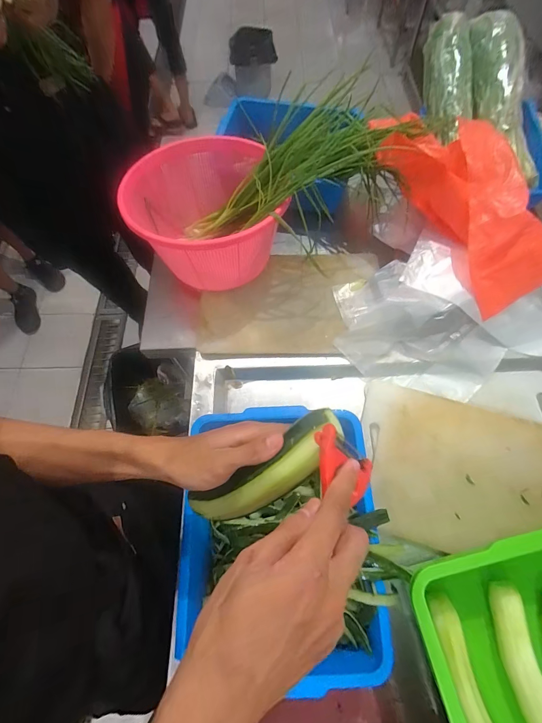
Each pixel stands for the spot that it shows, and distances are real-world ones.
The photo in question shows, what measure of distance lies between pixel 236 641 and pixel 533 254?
2.157ft

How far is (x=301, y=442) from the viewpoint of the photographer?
0.26m

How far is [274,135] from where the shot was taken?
553 mm

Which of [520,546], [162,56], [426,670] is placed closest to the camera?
[520,546]

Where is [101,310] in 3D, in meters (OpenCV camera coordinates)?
(-0.870, -0.260, 1.640)

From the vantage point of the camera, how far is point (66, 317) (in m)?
1.61

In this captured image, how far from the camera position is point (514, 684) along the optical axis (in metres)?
0.37

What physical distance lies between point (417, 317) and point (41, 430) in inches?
21.19

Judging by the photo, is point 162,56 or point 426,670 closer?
point 426,670

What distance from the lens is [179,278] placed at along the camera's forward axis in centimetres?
58.9

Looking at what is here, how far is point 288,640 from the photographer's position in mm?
176

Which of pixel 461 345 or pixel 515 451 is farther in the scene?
pixel 461 345

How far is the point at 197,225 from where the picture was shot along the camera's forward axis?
658mm

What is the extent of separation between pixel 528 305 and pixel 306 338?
388 millimetres

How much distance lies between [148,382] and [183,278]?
686 millimetres

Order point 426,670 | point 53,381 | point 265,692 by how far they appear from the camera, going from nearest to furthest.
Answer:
1. point 265,692
2. point 426,670
3. point 53,381

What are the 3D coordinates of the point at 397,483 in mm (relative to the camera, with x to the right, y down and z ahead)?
(194, 186, 490)

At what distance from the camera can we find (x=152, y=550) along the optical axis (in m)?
0.49

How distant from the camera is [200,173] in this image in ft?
2.16

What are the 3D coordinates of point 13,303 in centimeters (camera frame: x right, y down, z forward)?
(-126.5, -28.5, 156.9)

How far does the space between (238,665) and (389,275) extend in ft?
1.93

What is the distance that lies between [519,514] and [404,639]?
23.7 cm

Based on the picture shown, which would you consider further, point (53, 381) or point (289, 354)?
point (53, 381)
